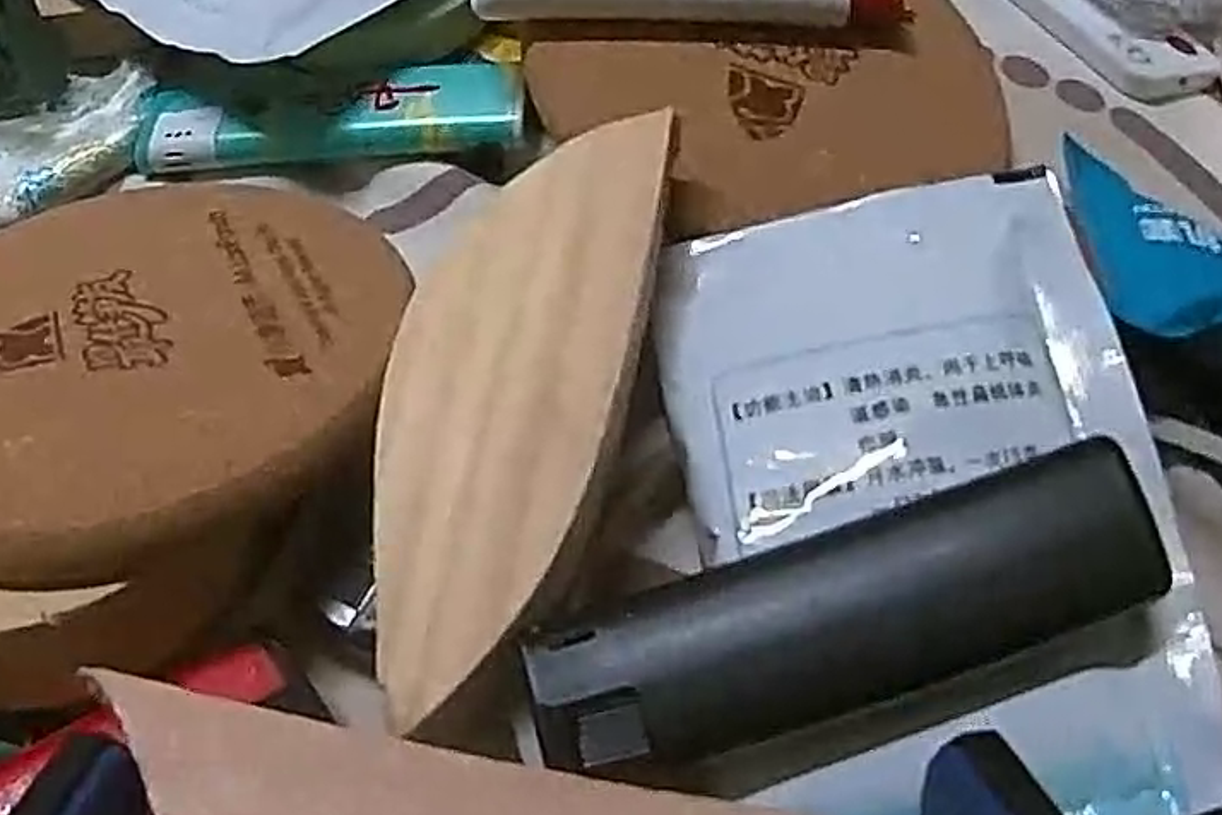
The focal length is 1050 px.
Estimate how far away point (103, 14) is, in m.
0.202
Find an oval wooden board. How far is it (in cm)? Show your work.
Position in the image: (521, 339)
Endpoints: (384, 389), (616, 440)
Size in pixels = √((616 − 384)² + (440 − 389)²) = 238 px
Physical size ≈ 3.1 cm
Depth = focal length × physical size ÷ size in pixels = 1050 × 3.1 ÷ 238 = 13.7 cm
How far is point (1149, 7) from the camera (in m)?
0.202
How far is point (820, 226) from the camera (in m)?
0.149
